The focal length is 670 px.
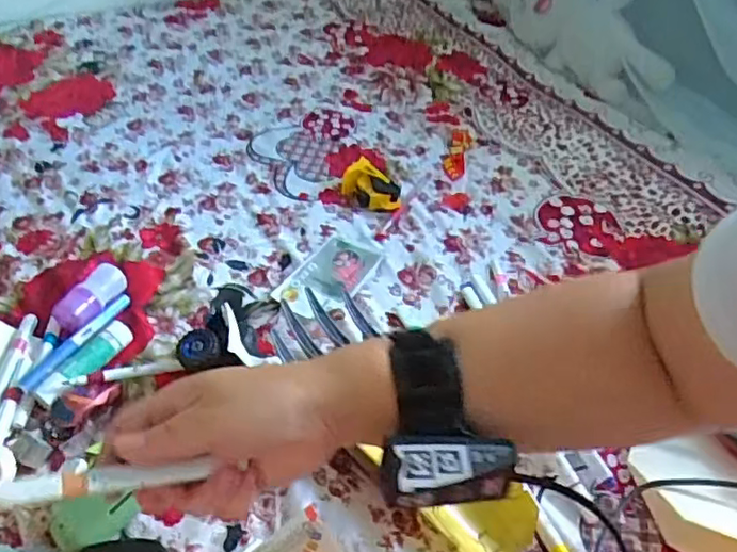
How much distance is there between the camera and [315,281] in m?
0.674

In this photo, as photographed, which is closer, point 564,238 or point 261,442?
point 261,442

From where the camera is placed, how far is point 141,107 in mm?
933

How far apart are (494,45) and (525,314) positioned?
0.876m

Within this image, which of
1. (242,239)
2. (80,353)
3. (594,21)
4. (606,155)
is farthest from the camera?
(594,21)

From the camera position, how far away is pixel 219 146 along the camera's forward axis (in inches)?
34.26

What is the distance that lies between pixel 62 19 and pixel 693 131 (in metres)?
1.023

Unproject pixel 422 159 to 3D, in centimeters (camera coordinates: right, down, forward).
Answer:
(7.0, -15.0, 86.5)

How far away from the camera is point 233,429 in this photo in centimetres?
33.5

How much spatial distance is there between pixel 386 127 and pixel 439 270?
30.7 cm

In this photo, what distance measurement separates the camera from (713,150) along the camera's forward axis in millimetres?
904

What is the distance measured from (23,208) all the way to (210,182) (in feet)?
0.709

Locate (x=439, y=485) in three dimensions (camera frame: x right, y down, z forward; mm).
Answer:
(35, 103, 331)

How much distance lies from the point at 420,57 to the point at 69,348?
2.468 ft

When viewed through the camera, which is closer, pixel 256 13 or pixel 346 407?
pixel 346 407

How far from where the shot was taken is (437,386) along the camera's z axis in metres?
0.359

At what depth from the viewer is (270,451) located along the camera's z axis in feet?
1.141

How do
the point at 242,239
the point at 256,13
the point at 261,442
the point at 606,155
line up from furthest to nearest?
the point at 256,13 → the point at 606,155 → the point at 242,239 → the point at 261,442

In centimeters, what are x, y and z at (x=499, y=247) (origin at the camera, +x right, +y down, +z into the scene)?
(14.4, -3.1, 74.5)

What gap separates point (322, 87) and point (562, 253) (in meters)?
0.461

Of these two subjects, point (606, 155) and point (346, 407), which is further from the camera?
point (606, 155)

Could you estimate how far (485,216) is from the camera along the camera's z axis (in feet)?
2.586

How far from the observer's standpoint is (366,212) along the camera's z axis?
77.2 centimetres
